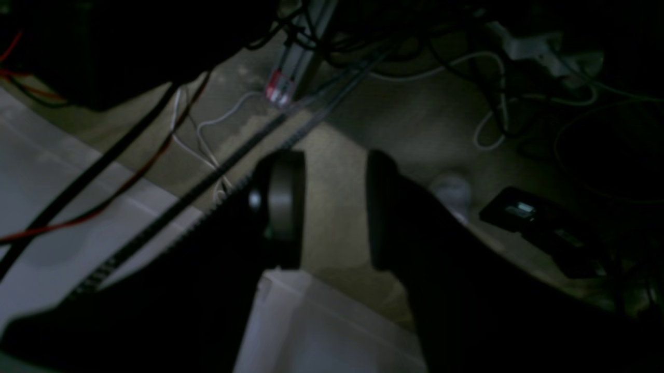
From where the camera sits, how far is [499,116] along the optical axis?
0.69 meters

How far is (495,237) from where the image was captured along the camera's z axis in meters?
0.89

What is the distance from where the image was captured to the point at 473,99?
2.277 ft

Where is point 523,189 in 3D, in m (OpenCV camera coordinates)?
(0.539, 0.007, 0.802)

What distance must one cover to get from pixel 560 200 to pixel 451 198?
0.976 feet

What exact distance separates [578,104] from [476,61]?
0.753 feet

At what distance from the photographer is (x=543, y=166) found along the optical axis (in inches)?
29.29

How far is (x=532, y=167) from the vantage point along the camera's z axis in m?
0.75

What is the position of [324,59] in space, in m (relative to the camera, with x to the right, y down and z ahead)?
(-0.017, -0.277, 0.618)

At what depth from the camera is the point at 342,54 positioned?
24.36 inches

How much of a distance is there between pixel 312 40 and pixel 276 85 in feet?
0.42

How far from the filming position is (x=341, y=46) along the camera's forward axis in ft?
1.98

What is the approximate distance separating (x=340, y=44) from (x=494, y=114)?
410 millimetres

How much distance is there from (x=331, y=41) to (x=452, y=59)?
28.5cm

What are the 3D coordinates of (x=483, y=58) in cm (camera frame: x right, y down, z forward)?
(33.5, -28.7, 63.0)

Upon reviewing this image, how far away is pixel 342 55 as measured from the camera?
0.62 m

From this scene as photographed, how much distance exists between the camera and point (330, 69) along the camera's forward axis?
0.65 metres
